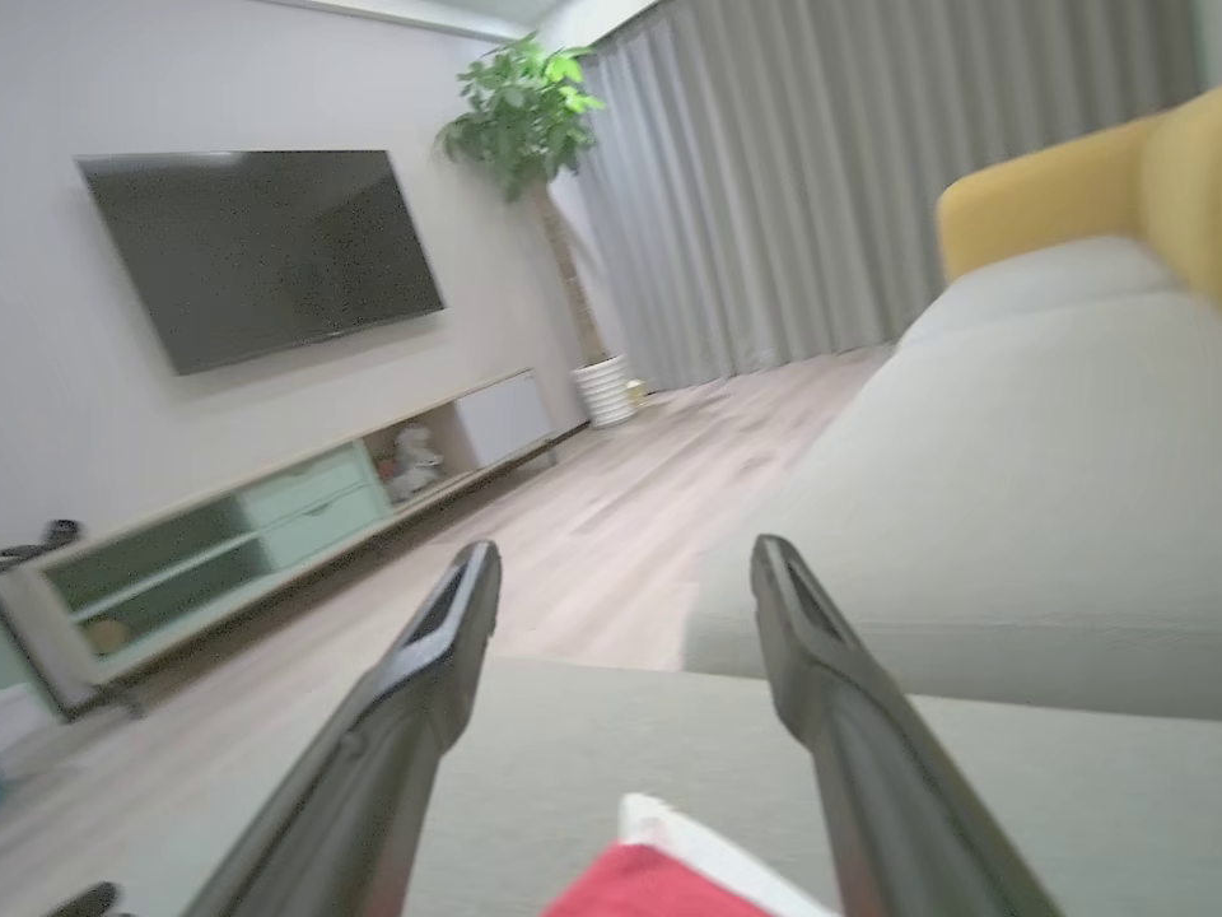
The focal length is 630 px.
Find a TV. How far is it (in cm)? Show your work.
Position in the image: (264, 237)
Edges: (239, 151), (288, 346)
Size in pixels = sqrt((288 - 239)**2 + (346 - 151)**2) = 201 px
Physical size ~ 75.5 cm
Depth = focal length * physical size / size in pixels = 630 * 75.5 / 201 = 236.6 cm
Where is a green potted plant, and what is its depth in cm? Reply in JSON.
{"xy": [518, 135], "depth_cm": 321.9}
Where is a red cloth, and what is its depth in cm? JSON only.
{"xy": [637, 883], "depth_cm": 20.1}
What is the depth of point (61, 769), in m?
1.584
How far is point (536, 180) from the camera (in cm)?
351.0
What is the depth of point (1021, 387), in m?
0.786
